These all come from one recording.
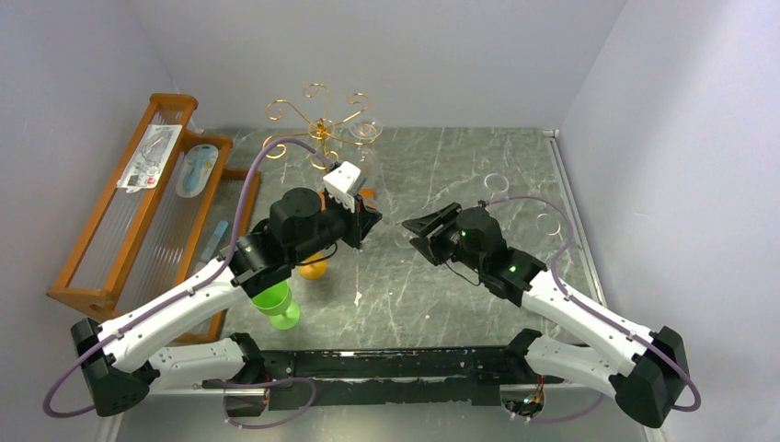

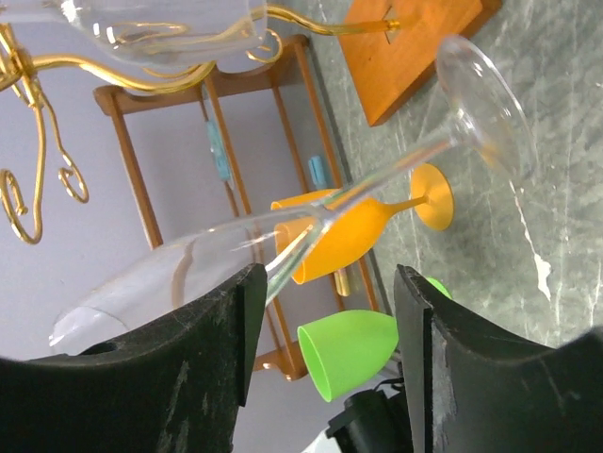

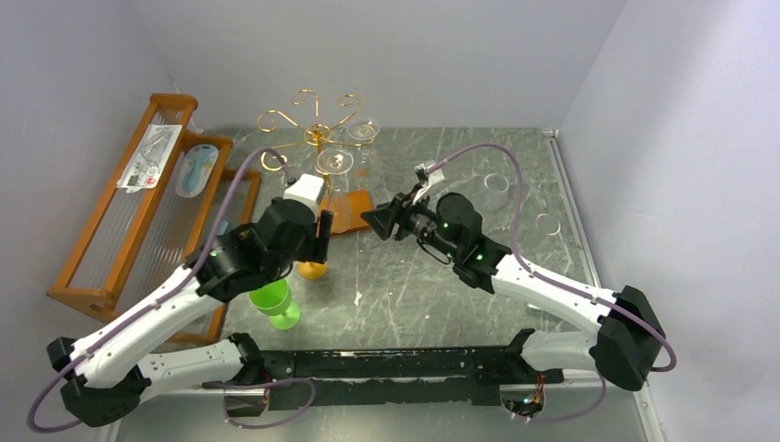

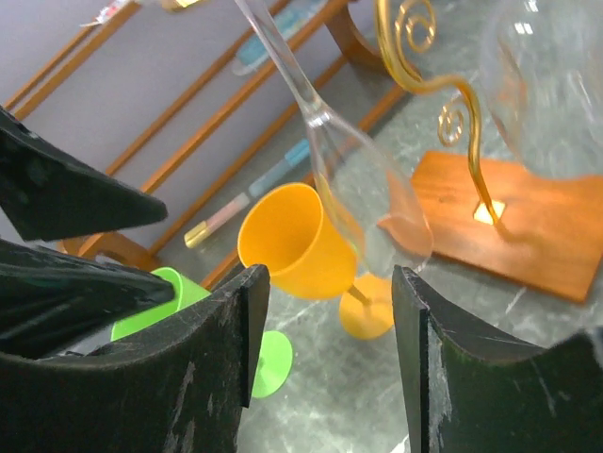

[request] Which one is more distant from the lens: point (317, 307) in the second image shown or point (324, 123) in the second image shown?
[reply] Point (317, 307) in the second image shown.
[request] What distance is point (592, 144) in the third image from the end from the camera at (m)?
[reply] About 0.240 m.
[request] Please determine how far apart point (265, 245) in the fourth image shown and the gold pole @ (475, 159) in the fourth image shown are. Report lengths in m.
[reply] About 0.194 m.
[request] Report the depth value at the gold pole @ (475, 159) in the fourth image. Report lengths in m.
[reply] About 0.335 m.
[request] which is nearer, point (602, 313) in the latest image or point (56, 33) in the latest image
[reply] Point (602, 313) in the latest image.
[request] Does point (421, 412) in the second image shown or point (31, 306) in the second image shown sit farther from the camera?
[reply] Point (31, 306) in the second image shown.
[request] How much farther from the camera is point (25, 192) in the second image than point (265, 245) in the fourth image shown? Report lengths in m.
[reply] 0.370 m.
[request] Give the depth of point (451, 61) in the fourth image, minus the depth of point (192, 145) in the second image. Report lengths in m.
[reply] -0.208 m.
